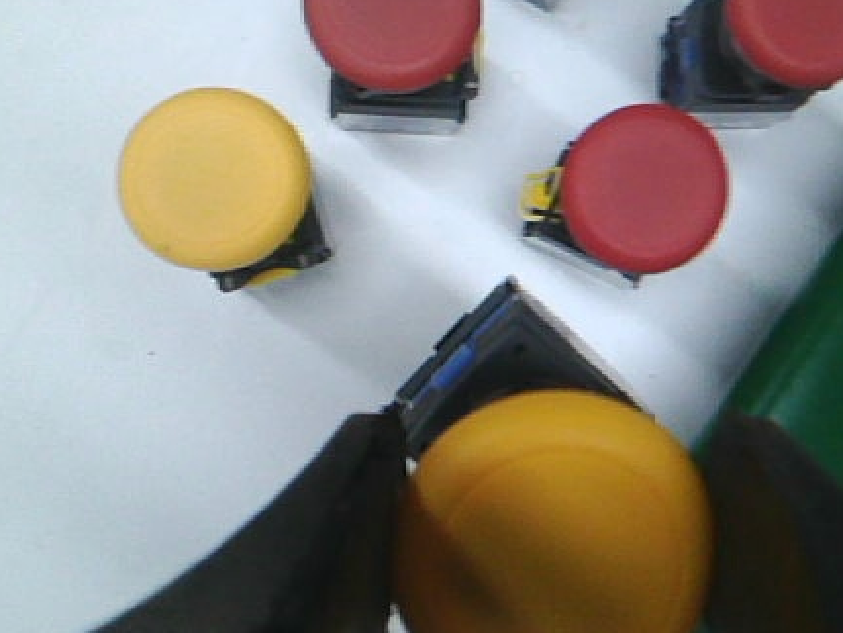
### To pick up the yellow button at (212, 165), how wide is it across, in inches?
1.5 in

